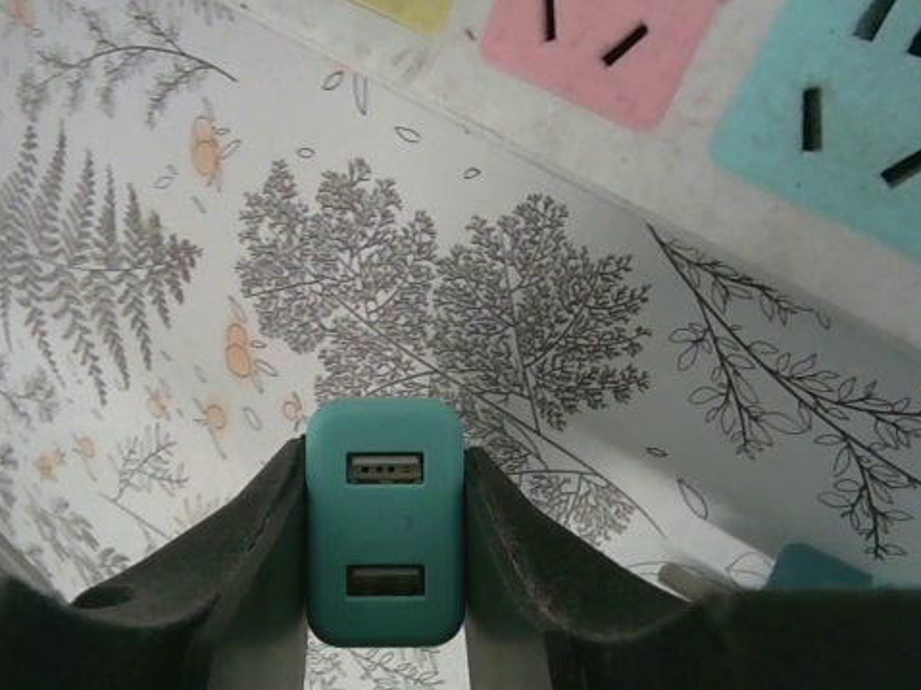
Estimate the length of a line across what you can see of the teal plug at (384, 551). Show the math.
True size: about 3.9 cm
Edge pixels: (383, 398), (386, 644)
Size in the image = sqrt((386 - 383)^2 + (644 - 398)^2) = 246 px
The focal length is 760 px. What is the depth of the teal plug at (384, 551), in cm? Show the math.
Distance from the camera = focal length * true size / size in the image = 760 * 3.9 / 246 = 12.0 cm
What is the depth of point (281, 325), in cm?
21.3
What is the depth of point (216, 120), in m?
0.212
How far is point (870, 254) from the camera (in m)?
0.096
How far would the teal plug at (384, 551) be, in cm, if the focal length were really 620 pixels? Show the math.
Distance from the camera = focal length * true size / size in the image = 620 * 3.9 / 246 = 9.8 cm
